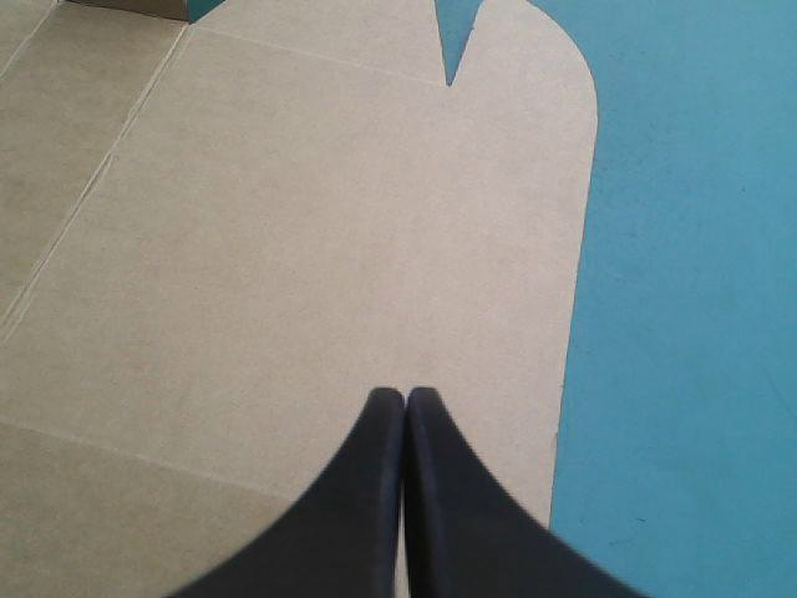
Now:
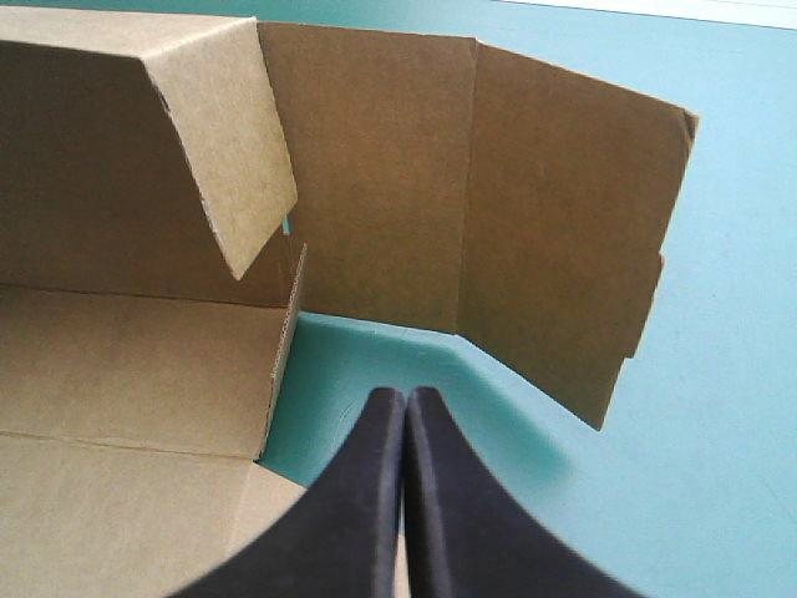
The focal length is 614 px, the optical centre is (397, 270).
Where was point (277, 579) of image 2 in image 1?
on the gripper
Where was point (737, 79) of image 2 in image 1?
out of view
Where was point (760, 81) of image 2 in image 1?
out of view
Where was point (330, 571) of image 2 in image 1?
on the gripper
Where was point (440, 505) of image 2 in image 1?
on the gripper
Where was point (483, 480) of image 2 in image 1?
on the gripper
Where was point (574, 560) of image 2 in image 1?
on the gripper
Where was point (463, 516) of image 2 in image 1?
on the gripper
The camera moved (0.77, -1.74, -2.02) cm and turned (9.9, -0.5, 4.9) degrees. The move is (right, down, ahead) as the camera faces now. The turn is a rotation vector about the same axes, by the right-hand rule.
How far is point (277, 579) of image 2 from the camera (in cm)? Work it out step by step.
Match in image 1: it moves with the camera, so can't triangulate
Depth ≈ 6.1 cm
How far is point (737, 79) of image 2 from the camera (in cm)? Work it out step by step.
Match in image 1: out of view, so can't triangulate
Depth ≈ 56.6 cm
